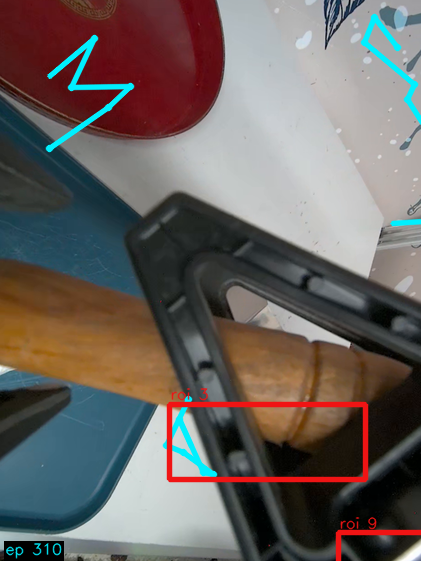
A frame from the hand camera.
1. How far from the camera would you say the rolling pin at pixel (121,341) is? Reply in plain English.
About 69 mm from the camera.
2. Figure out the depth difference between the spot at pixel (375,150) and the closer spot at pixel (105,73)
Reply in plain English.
It's 315 mm deeper.
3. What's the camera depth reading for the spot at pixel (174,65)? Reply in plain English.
369 mm or so.
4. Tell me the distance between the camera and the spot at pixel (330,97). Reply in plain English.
It's about 581 mm away.
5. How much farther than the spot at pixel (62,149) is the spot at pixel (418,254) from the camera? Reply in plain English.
Something like 416 mm.
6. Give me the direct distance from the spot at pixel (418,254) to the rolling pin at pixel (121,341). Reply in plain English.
Straight line: 798 mm.
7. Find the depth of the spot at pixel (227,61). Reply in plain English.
About 433 mm.
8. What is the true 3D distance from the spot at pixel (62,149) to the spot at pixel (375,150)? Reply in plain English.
About 583 mm, straight-line.
